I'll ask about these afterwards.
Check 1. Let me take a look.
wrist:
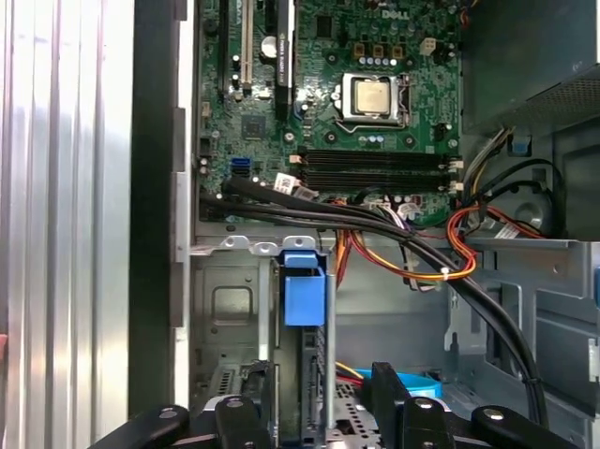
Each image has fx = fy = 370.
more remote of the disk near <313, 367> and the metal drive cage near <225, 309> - the metal drive cage
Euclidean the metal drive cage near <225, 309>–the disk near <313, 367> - 16cm
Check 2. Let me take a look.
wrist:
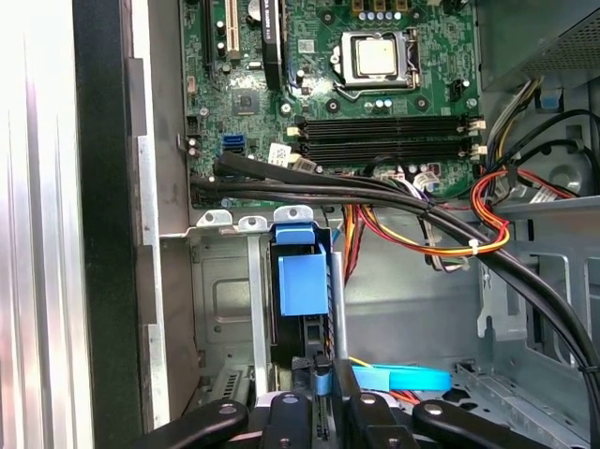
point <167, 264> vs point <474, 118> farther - point <474, 118>
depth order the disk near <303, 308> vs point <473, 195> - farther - point <473, 195>
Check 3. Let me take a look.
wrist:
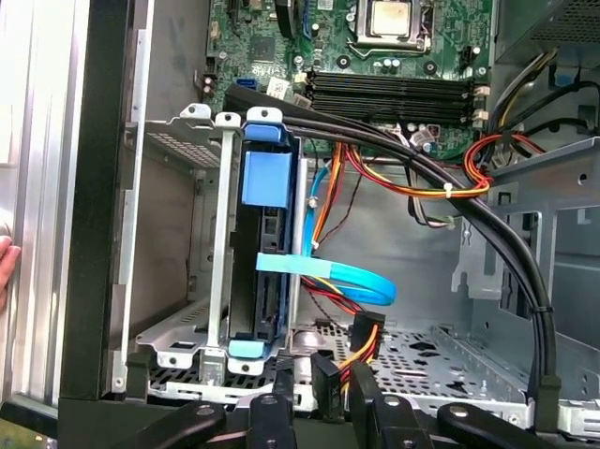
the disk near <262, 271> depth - 18cm
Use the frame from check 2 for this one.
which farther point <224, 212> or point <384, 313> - point <384, 313>
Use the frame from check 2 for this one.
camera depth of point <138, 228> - 15cm
